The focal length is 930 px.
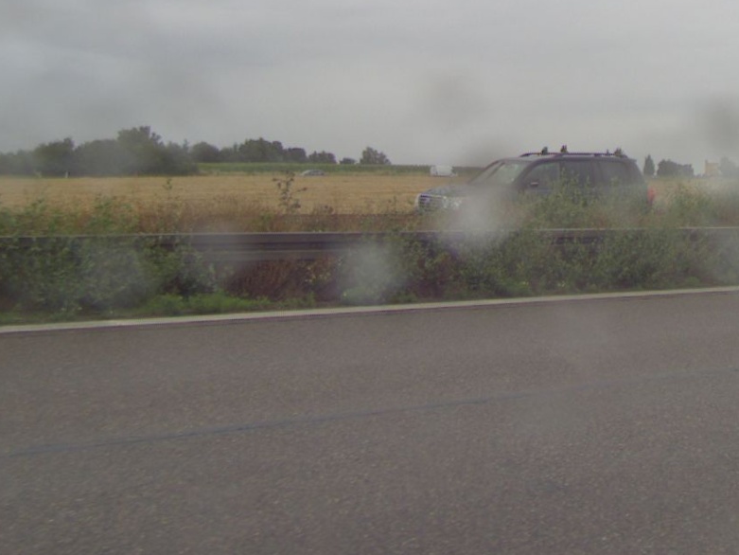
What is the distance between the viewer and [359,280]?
34.2 feet

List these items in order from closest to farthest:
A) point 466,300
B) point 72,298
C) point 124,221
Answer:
point 72,298
point 124,221
point 466,300

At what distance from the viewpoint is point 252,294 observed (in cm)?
1005

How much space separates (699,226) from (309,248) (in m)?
5.74

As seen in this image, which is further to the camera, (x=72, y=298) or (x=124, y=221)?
(x=124, y=221)

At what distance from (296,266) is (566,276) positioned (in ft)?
11.7

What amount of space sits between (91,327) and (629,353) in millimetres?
5071

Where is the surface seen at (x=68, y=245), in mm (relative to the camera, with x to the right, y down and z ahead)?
(-2902, -322, 9458)

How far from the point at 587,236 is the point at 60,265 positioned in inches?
254

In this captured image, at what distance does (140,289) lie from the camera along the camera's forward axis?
9.85 m

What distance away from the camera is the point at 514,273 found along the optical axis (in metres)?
11.4

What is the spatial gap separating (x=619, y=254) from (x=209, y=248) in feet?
17.6

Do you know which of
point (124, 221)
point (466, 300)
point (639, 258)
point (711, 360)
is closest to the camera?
point (711, 360)

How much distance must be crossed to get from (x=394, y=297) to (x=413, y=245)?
0.89m

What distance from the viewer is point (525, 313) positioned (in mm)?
9227

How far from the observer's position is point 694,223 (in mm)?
12843

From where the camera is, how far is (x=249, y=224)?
1077 cm

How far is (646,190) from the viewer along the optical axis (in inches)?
561

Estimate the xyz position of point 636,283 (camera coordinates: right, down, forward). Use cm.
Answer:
(343, 8, 1175)

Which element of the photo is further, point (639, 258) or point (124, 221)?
point (639, 258)

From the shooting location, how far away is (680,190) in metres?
15.6

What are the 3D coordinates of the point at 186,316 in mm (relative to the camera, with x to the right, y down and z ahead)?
(-1752, 352, 9403)

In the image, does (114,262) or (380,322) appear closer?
(380,322)
